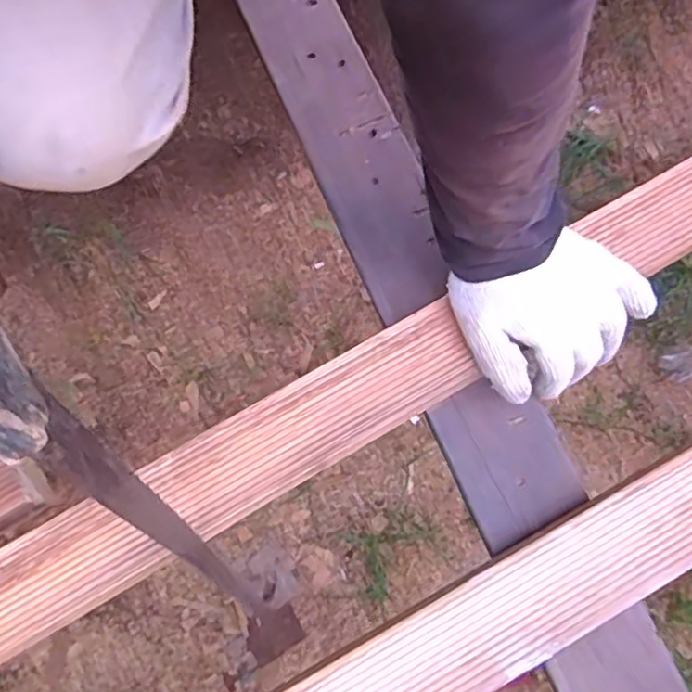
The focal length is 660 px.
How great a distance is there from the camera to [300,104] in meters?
0.625

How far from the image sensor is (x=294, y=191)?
1.515 meters

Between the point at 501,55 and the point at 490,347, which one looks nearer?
the point at 501,55

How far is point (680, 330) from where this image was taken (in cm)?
136.1

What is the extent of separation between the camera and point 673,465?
0.471 meters

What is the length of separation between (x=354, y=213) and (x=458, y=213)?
0.175m

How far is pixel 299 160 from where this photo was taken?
1520 mm

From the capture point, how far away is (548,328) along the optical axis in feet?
1.564

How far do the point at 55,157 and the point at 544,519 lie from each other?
414 millimetres

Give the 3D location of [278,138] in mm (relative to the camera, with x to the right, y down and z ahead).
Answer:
(-152, -474, 1535)

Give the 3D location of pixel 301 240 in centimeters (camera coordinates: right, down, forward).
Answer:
(-9.8, -23.4, 148.4)

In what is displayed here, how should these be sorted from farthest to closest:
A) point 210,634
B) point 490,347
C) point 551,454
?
point 210,634 > point 551,454 > point 490,347

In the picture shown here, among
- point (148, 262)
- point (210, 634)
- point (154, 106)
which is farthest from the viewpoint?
point (148, 262)

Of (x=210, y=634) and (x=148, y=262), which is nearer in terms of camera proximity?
(x=210, y=634)

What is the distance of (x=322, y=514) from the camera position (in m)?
1.300

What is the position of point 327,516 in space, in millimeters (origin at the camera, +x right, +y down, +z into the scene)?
(-34, 336, 1298)

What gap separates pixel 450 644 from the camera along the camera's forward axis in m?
0.447

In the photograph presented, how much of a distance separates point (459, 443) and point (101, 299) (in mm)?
1140

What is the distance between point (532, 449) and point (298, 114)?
37.1 cm

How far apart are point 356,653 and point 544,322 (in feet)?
0.888

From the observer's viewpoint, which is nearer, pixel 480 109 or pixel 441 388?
pixel 480 109

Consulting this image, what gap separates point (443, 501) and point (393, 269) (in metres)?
0.820

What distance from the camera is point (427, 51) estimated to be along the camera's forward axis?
10.65 inches
